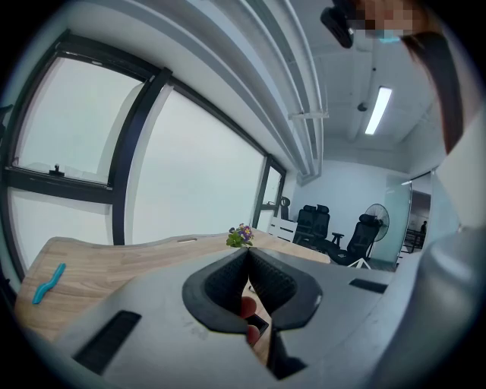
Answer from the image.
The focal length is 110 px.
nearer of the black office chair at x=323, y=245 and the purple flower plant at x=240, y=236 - The purple flower plant
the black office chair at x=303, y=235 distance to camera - 1365 mm
